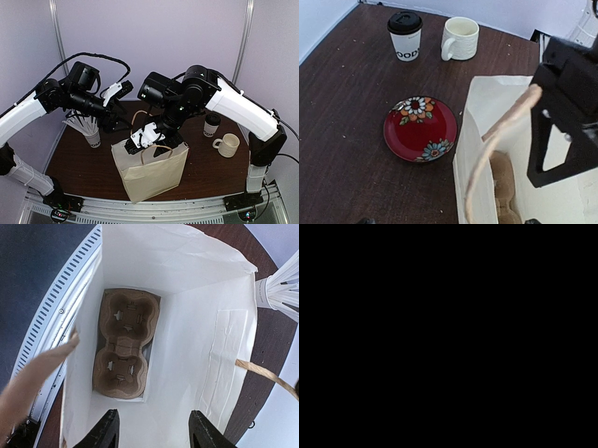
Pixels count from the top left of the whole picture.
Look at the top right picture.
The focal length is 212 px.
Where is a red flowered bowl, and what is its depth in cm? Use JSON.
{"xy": [421, 128], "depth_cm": 45.5}
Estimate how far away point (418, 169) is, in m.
0.419
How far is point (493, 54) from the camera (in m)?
0.594
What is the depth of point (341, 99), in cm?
48.5
